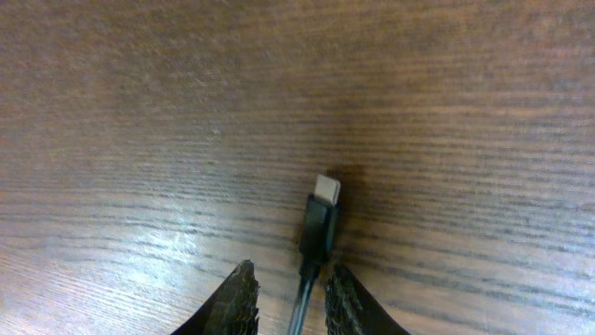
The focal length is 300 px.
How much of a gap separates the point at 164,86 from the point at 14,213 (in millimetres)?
132

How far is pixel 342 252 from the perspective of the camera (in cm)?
9.7

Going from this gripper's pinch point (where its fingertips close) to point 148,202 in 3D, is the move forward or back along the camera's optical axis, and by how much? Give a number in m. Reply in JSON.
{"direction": "forward", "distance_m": 0.029}

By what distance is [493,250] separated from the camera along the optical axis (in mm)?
81

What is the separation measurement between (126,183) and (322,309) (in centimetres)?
9.3

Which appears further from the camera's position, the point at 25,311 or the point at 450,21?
the point at 25,311

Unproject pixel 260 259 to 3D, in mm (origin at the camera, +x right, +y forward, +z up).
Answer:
(-12, 110, -34)

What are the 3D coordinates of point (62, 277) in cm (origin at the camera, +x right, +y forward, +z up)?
(-12.5, 16.1, -6.0)

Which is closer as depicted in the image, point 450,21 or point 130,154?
point 450,21

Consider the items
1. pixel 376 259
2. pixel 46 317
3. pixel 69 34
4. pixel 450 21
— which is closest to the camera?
pixel 450 21

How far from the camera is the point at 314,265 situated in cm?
9.4

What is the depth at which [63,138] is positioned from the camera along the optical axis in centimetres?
13.5

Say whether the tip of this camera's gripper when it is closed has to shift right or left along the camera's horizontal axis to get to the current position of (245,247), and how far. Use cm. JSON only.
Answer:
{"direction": "left", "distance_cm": 1.8}

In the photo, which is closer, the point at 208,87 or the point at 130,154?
the point at 208,87

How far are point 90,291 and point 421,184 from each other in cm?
16.8

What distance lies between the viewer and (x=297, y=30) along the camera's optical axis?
3.42 inches

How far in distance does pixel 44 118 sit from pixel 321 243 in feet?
0.454

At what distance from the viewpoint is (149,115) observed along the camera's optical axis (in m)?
0.114

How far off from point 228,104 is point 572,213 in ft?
0.326

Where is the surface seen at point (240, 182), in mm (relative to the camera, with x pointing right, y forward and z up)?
(-19, 106, -6)

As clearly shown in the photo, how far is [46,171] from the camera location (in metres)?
0.145

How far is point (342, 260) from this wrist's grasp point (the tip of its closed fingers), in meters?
0.017

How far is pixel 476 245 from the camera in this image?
0.083 metres

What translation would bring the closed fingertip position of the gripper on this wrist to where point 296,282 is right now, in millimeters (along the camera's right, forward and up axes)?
(1, 11, -6)

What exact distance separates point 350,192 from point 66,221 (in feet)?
0.470

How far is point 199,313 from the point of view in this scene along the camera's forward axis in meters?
0.062

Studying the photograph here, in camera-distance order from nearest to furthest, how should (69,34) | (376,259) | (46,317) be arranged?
1. (376,259)
2. (69,34)
3. (46,317)
